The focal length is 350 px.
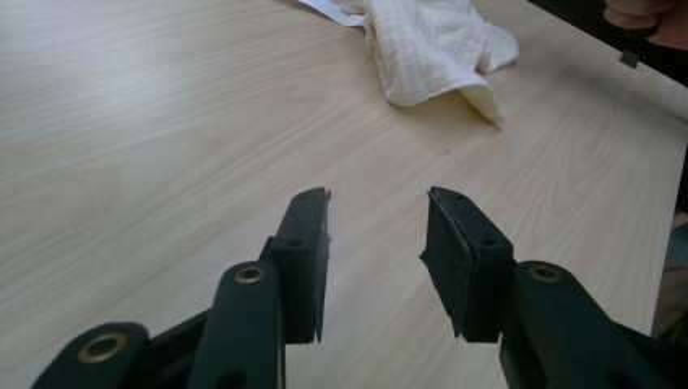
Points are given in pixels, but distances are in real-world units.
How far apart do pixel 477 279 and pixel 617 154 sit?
0.306m

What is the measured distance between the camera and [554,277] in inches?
2.62

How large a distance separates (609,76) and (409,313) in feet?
1.336

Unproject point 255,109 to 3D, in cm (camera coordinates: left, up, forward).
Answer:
(5.5, 5.4, 22.3)

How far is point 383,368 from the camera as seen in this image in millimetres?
146

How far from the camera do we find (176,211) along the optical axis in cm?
16.7

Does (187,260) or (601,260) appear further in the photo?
(601,260)

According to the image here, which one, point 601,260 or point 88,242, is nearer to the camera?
point 88,242

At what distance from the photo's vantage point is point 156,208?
16.5cm

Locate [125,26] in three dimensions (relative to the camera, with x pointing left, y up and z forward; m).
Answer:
(0.152, 0.117, 0.243)

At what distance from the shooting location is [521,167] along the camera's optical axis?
0.251m

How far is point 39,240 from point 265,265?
13.1 cm

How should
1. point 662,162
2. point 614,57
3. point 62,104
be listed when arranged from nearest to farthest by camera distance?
point 62,104, point 662,162, point 614,57

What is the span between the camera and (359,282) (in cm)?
16.7

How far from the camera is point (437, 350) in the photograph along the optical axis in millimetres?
155

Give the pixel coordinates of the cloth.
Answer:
(438, 44)

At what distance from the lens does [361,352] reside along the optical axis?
147 mm

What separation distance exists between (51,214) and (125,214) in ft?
0.094
